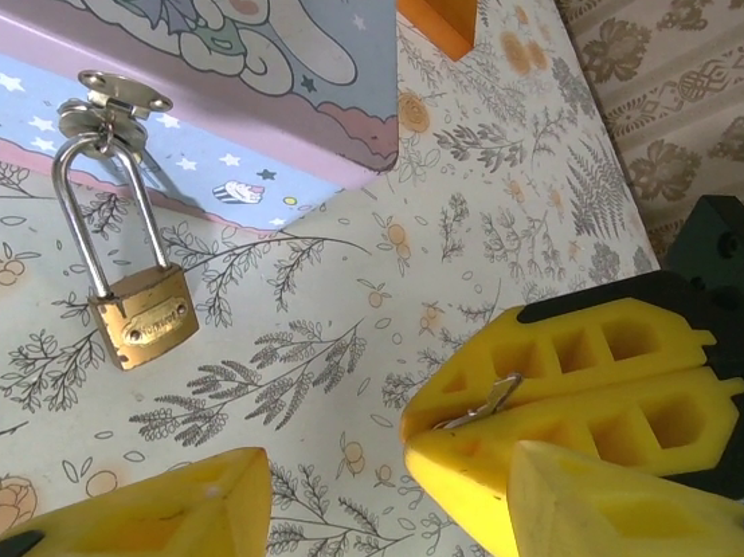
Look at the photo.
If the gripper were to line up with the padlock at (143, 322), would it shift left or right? left
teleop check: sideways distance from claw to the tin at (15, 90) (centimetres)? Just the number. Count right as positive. -9.7
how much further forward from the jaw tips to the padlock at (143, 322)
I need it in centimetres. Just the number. 7.4
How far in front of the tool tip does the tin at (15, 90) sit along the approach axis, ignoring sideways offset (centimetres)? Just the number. 7.3
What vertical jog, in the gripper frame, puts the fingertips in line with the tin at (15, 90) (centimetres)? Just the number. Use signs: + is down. -5.7
